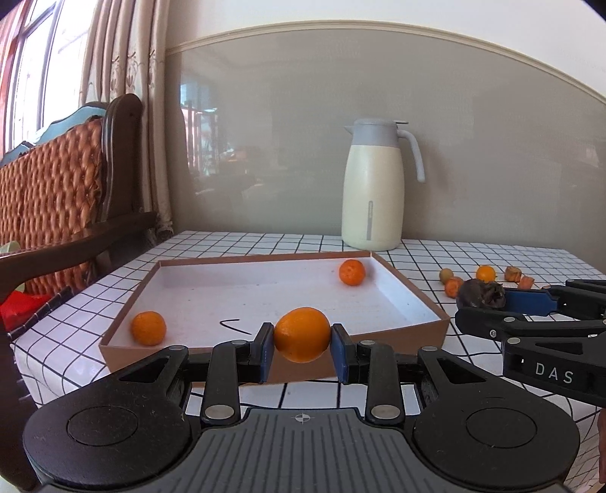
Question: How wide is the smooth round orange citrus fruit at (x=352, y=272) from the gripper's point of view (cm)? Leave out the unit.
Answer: 3.9

